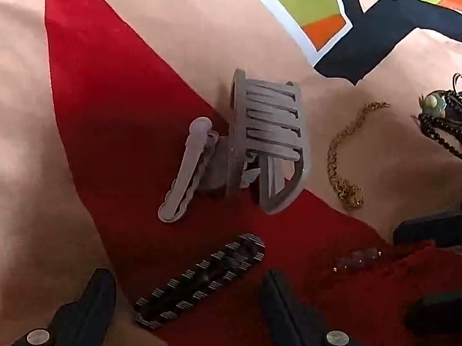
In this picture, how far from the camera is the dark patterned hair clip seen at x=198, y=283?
approximately 11.7 centimeters
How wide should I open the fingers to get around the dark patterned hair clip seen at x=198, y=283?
approximately 1.3 centimeters
